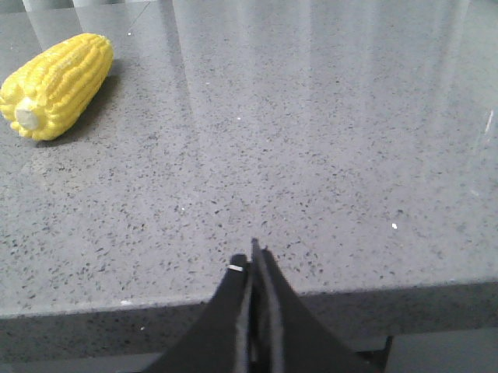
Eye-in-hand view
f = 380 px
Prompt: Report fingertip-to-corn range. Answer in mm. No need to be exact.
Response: roughly 221mm

